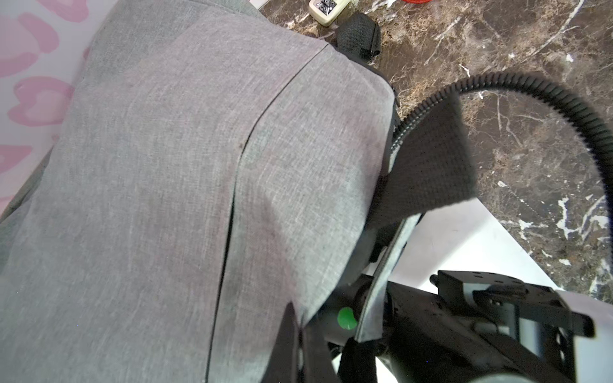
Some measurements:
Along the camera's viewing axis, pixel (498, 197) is 28.9 cm out.
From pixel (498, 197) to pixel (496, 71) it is 16.9 cm.
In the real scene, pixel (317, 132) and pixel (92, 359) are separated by 18.7 cm, point to point.
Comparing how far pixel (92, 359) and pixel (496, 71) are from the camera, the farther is pixel (496, 71).
